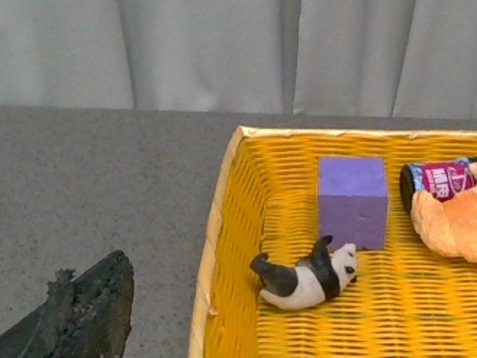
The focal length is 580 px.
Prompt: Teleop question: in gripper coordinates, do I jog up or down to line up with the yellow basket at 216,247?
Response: It's down.

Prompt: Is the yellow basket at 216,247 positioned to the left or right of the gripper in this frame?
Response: I'd say left.

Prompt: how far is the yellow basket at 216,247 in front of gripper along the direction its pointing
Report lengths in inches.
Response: About 10.0 inches along the axis.

